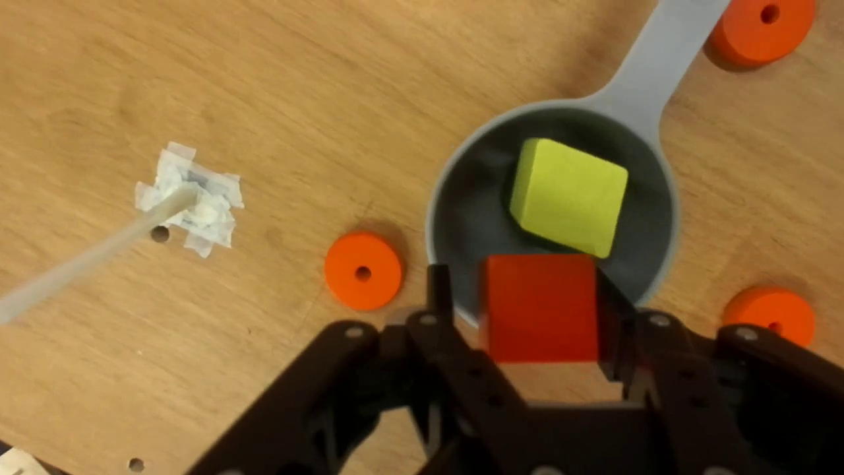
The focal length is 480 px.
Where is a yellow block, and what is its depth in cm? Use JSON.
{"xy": [573, 198], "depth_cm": 15.9}
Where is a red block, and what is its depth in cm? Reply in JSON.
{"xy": [541, 310], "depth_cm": 15.2}
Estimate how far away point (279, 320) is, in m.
0.240
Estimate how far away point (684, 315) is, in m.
0.233
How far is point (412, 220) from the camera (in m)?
0.225
